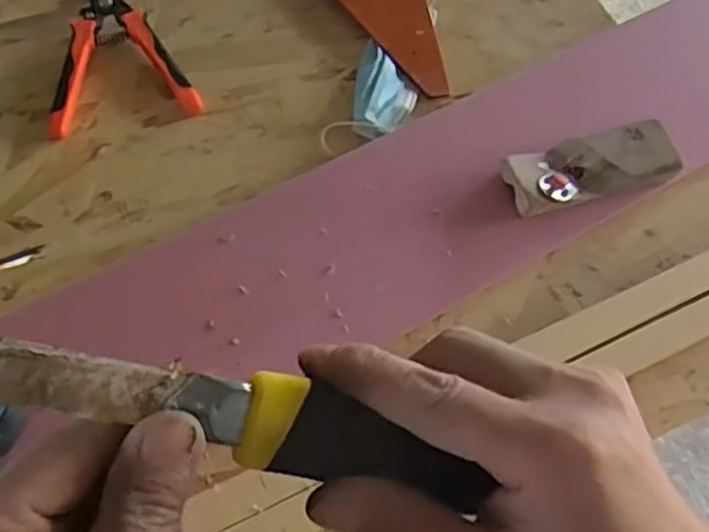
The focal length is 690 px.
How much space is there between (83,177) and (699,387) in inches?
21.69

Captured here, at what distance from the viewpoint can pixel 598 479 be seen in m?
0.189

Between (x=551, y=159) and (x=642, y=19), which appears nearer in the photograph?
(x=551, y=159)

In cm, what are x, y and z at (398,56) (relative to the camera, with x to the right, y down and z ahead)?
(4.3, -20.8, 68.5)

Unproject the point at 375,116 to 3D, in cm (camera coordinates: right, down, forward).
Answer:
(1.9, -13.7, 63.2)

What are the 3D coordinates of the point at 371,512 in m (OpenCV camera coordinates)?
(0.005, 0.075, 0.212)

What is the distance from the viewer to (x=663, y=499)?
0.686 feet

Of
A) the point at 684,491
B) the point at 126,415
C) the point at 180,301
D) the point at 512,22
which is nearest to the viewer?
the point at 126,415

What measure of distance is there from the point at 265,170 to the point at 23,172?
0.218 meters

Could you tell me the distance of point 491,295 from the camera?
0.582 meters

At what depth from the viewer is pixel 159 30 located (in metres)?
0.693

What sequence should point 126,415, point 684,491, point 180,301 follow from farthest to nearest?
point 684,491 > point 180,301 > point 126,415

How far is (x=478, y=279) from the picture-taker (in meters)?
0.584

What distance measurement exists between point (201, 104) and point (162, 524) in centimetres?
51.3

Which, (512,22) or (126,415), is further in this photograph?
(512,22)

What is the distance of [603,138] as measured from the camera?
0.623 metres

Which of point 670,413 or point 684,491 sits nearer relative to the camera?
point 670,413

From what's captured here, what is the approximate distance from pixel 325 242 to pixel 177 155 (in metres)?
0.164

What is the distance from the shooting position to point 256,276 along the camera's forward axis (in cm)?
56.9

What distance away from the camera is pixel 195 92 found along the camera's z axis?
64.5cm

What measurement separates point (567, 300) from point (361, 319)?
0.579 ft

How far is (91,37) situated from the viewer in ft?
2.151
